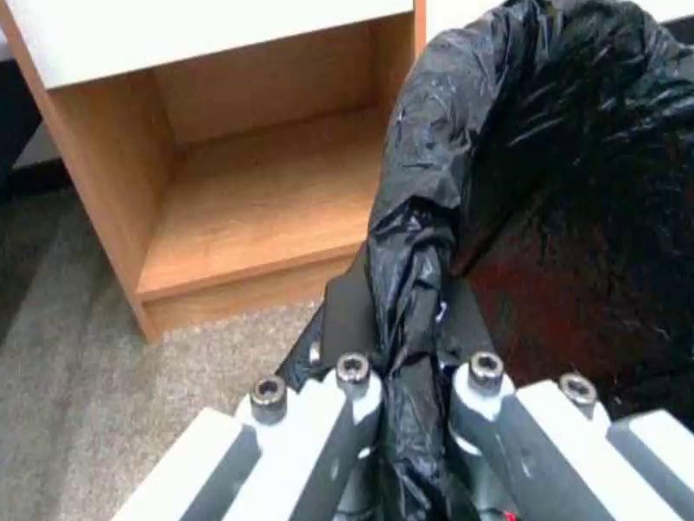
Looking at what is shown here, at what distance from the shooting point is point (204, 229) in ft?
2.04

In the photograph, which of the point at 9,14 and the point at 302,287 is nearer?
the point at 9,14

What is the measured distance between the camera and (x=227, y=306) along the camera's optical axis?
1.960 feet

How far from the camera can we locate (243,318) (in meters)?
0.60

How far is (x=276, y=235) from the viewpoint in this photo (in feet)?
1.96

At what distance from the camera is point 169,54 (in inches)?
16.44

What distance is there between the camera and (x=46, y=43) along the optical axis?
0.40m

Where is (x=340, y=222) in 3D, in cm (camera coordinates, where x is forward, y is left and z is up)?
(59.7, 0.8, 3.9)

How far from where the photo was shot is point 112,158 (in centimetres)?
53.6

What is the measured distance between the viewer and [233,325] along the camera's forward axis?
59.5cm

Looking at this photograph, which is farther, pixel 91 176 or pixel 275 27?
pixel 91 176

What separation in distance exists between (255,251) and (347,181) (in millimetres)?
167

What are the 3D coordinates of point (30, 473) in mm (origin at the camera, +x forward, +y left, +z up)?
(493, 371, -187)

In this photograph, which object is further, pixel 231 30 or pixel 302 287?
pixel 302 287

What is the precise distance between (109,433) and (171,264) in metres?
0.18

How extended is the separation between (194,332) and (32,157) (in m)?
0.55

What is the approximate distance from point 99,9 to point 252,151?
14.39 inches

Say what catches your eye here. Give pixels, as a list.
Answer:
- black bag liner (595,176)
